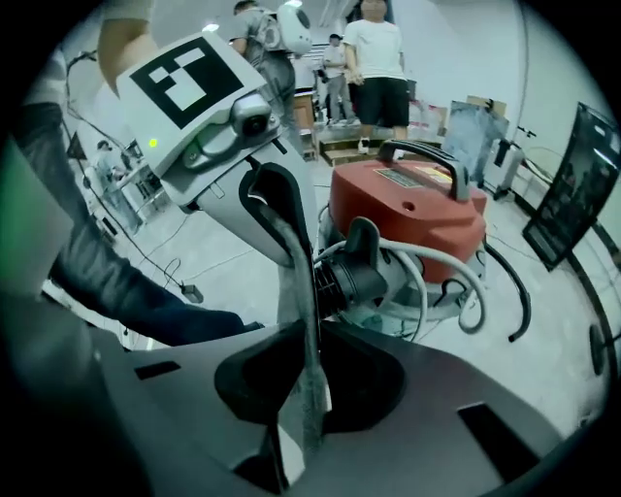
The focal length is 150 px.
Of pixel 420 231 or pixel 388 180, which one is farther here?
pixel 388 180

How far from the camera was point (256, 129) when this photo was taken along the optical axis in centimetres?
8.7

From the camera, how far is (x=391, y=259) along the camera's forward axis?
12.4 cm

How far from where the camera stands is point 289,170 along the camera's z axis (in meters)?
0.118

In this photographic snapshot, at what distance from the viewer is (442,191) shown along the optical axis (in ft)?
0.435

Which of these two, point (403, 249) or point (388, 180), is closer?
point (403, 249)

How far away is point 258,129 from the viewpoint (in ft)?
0.290

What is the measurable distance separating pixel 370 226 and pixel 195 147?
0.140 metres

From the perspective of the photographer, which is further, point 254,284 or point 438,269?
point 254,284

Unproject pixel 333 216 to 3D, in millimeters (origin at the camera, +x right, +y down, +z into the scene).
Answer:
(28, -46, 198)

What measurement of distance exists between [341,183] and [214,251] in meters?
0.911

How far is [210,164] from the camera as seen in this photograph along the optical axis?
84mm

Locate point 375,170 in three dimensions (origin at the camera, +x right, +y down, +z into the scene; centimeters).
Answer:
(8.2, -10.6, 17.1)

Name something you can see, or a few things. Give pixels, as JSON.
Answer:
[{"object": "white hose", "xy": [481, 299]}]

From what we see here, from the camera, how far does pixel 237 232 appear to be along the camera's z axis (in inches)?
4.16

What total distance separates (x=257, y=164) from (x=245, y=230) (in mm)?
57

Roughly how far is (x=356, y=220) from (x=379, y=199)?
0.128ft

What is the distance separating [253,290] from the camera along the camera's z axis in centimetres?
59.9
